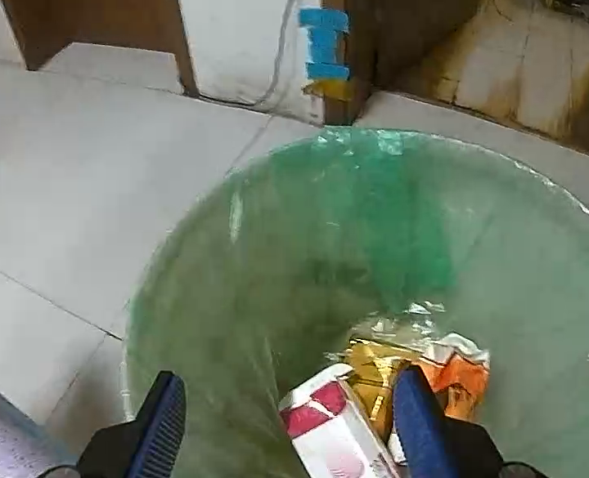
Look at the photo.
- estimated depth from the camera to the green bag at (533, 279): 26.5 cm
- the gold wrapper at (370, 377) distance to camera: 32.0 cm
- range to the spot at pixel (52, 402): 93.6 cm
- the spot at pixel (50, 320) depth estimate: 106.1 cm
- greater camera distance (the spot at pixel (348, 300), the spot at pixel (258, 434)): the spot at pixel (348, 300)
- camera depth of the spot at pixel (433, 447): 8.8 cm
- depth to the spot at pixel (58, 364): 99.2 cm
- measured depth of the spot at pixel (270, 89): 141.6 cm
